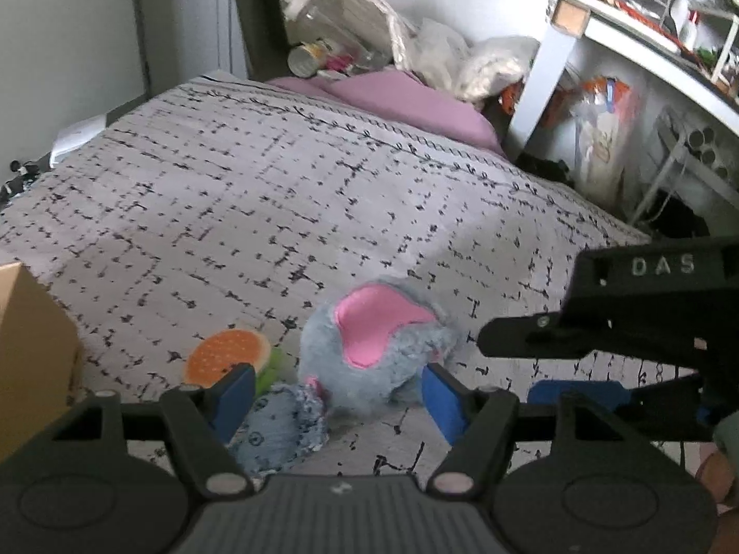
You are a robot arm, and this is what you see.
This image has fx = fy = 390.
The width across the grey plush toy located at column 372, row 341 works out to 2.9 in.
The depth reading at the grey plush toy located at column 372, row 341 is 7.6 in.
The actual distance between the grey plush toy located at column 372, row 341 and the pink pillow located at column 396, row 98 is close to 17.6 in.
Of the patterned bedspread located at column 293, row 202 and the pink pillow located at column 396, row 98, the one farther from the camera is the pink pillow.
